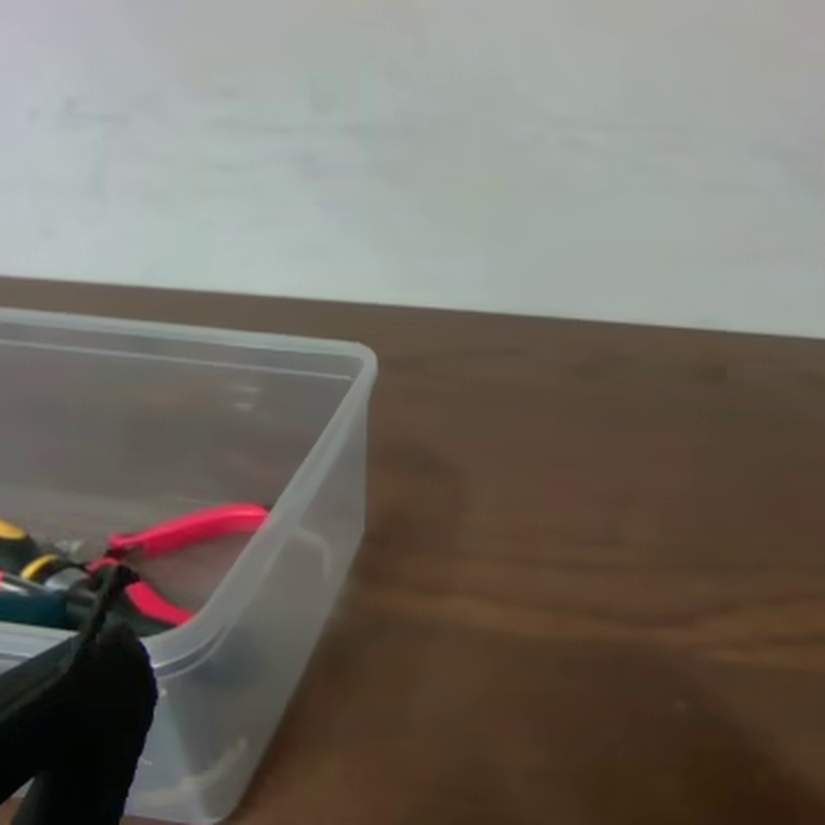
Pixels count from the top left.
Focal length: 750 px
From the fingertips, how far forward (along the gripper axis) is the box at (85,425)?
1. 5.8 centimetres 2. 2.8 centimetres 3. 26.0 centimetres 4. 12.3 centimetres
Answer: 3. 26.0 centimetres
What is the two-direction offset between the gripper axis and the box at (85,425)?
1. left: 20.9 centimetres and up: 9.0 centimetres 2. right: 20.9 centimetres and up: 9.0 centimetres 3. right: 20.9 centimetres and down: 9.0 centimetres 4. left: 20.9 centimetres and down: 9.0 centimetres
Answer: 4. left: 20.9 centimetres and down: 9.0 centimetres
